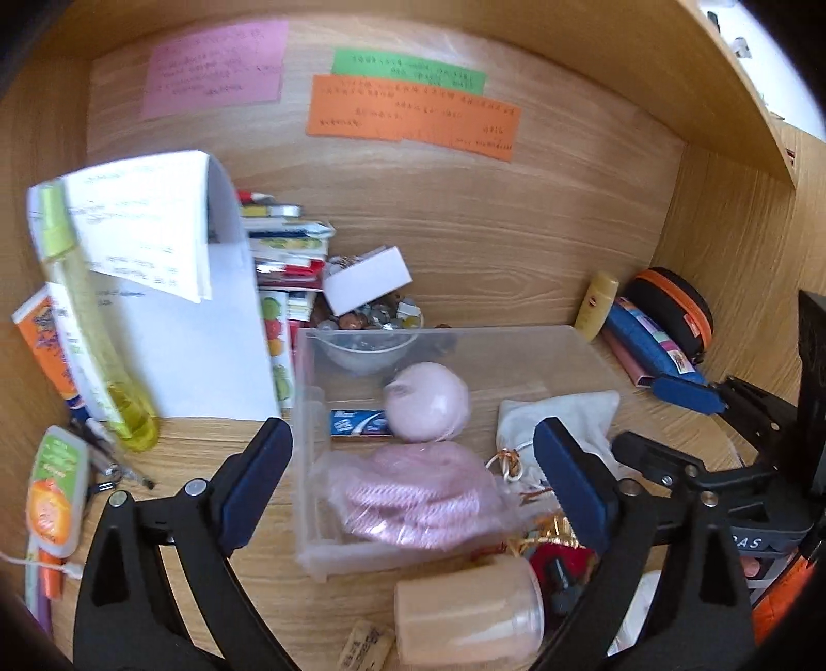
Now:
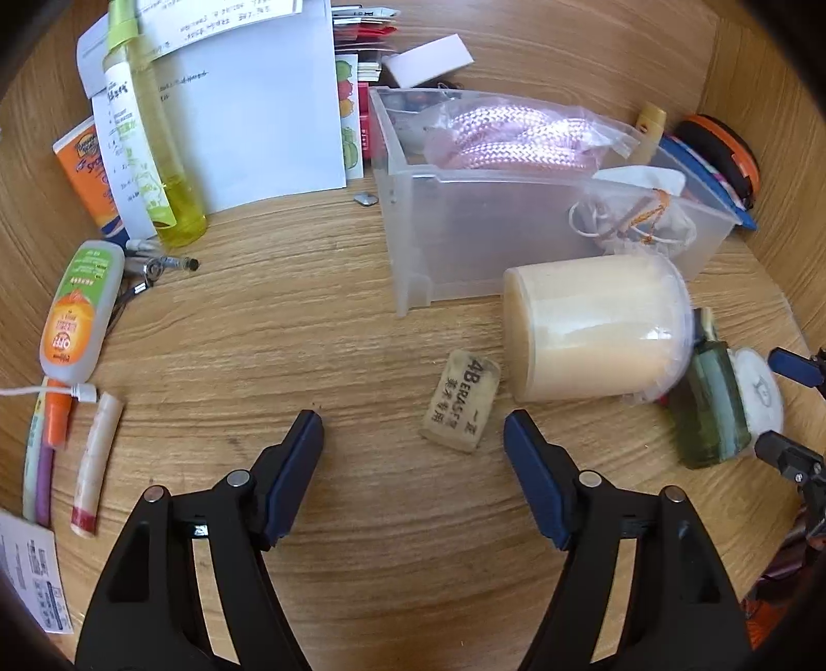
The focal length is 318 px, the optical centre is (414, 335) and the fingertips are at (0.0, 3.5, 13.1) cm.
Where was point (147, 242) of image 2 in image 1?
[106, 433]
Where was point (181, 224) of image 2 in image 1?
[136, 437]
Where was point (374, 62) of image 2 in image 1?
[304, 300]
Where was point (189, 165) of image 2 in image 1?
[137, 376]
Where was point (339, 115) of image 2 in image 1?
[268, 355]
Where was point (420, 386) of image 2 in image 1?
[335, 635]
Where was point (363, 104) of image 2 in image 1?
[294, 341]
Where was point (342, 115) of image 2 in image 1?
[271, 354]
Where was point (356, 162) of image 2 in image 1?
[289, 394]
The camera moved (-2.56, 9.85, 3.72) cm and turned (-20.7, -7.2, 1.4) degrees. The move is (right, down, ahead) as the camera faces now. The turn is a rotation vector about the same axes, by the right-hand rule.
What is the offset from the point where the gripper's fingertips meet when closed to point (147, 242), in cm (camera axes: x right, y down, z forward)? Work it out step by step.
In image 1: (106, 433)
Lens distortion: too large to triangulate
Depth by eye ≈ 18.6 cm
Right of the camera ≈ -22.1 cm
Down from the camera ≈ -7.7 cm
Offset = (right, down, depth) − fingertips = (-22.1, -7.7, 18.6) − (0.0, 3.5, 13.1) = (-22.1, -11.2, 5.5) cm
If I closed now, would that point be between the fingertips? no
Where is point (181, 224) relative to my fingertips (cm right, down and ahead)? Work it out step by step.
In image 1: (136, 437)
Lens distortion: too large to triangulate
Depth by eye ≈ 18.0 cm
Right of the camera ≈ -17.4 cm
Down from the camera ≈ -8.3 cm
Offset = (right, down, depth) − fingertips = (-17.4, -8.3, 18.0) − (0.0, 3.5, 13.1) = (-17.4, -11.8, 4.9) cm
If I closed now, would that point be between the fingertips? no
